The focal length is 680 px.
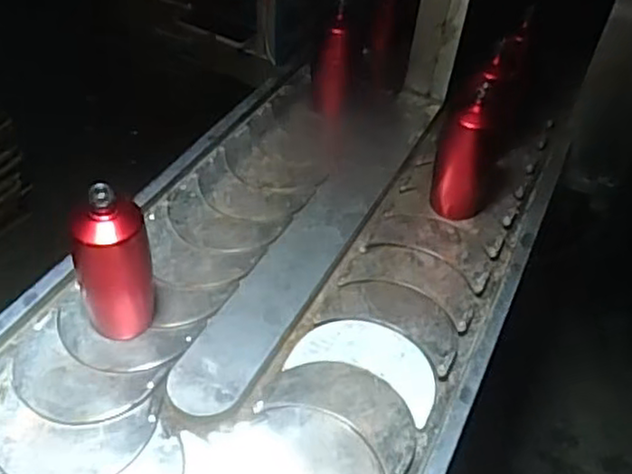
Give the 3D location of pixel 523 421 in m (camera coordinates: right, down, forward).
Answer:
(0.460, 0.407, 1.523)

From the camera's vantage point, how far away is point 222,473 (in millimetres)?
724

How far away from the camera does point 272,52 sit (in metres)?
1.340

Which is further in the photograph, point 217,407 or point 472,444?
point 472,444

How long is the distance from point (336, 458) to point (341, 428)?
3.4 centimetres

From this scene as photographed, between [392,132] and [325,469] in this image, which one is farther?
[392,132]

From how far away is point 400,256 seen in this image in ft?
3.178

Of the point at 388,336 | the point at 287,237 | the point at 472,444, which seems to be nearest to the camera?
the point at 388,336

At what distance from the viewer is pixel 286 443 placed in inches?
29.37

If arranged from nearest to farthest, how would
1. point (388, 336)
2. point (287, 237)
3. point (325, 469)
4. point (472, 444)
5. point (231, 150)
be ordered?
point (325, 469), point (388, 336), point (287, 237), point (231, 150), point (472, 444)

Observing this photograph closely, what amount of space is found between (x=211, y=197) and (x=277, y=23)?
45.4cm

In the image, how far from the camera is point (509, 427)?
1517 mm

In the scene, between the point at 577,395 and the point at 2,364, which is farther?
the point at 577,395

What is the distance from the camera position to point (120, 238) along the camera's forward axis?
29.08 inches

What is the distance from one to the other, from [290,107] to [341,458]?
65.8 centimetres

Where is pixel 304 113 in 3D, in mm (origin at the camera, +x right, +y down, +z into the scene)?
(-21, -216, 1193)

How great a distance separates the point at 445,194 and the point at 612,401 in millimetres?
932

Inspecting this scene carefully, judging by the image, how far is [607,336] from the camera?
167.7 cm

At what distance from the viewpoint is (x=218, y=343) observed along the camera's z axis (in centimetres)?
82.6

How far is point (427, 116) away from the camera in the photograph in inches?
46.90

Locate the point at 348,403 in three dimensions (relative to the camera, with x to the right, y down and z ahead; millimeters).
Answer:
(38, 192, 792)

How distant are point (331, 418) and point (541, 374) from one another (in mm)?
1038

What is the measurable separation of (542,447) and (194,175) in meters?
1.052
